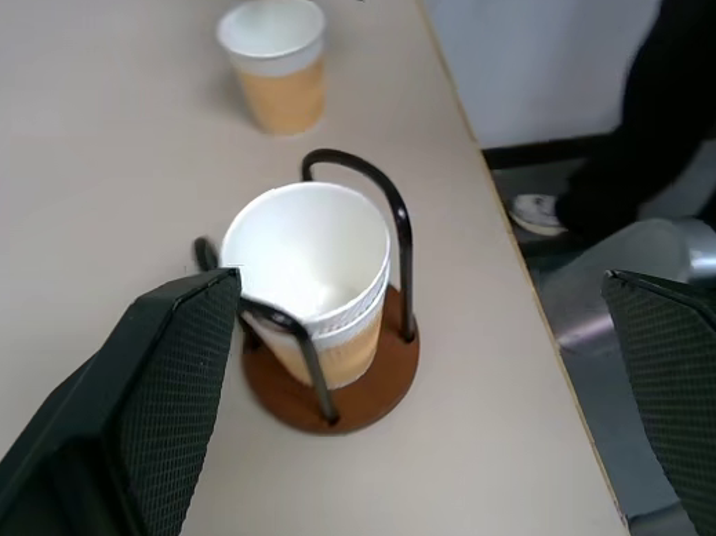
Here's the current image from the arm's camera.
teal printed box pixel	No teal printed box visible
